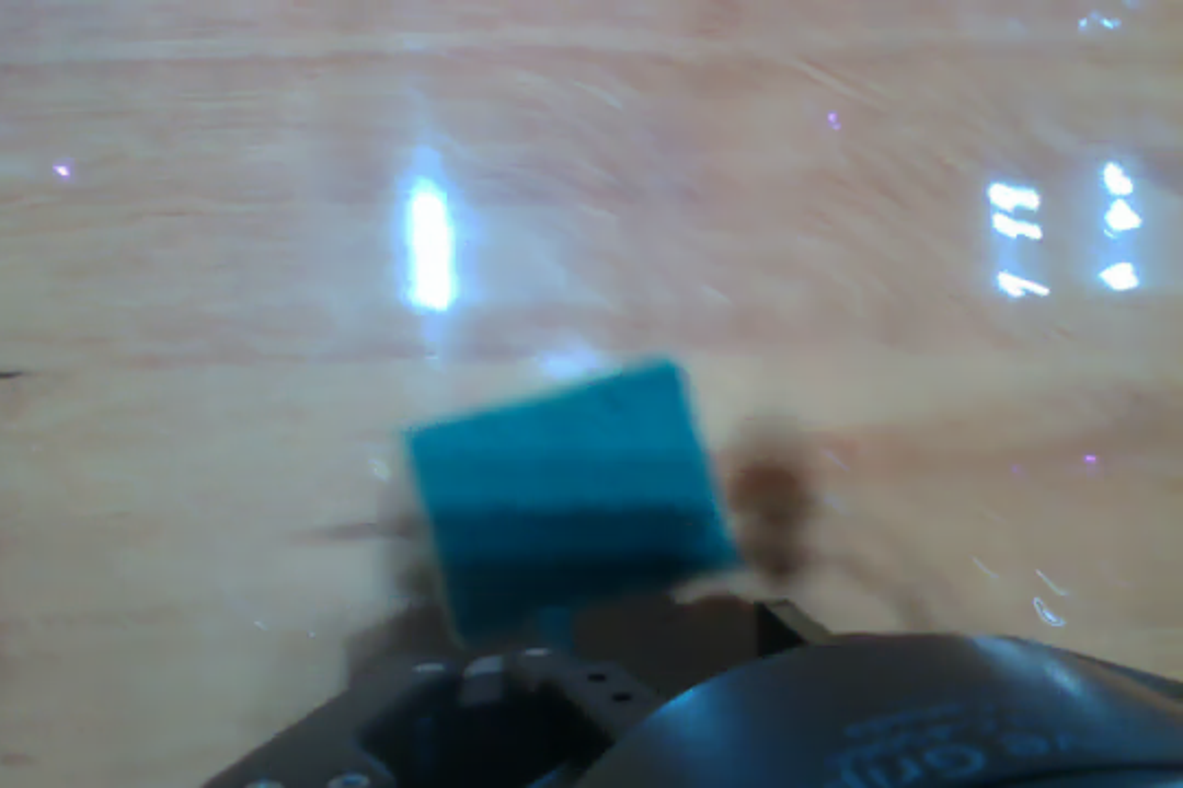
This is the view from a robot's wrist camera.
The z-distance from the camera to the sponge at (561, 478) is 32.2 cm.
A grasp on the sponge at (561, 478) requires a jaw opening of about 9.3 cm.
